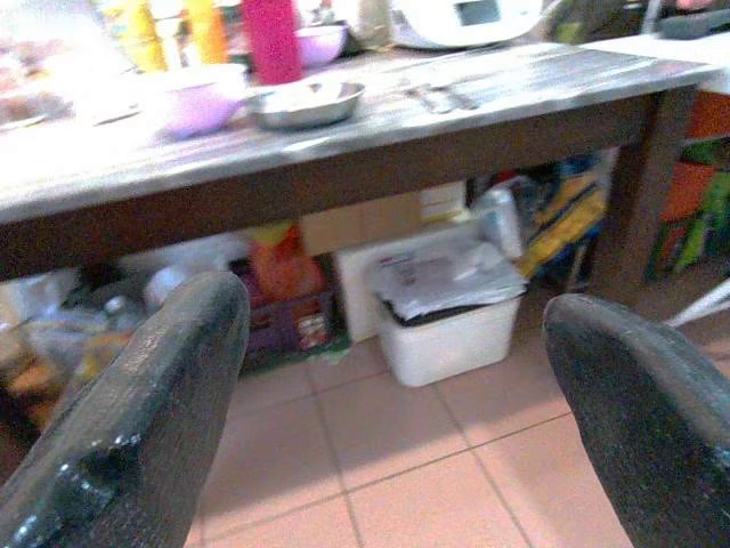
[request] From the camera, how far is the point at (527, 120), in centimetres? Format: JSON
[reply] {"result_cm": 59}
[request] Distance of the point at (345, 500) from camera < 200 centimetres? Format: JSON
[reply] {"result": true}
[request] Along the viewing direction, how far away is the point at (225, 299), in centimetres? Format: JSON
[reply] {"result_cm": 9}
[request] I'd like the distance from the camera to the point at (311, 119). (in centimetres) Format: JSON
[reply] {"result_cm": 55}
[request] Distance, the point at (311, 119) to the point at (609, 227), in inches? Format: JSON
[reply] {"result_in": 22}
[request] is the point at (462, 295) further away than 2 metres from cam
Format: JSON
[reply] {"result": false}
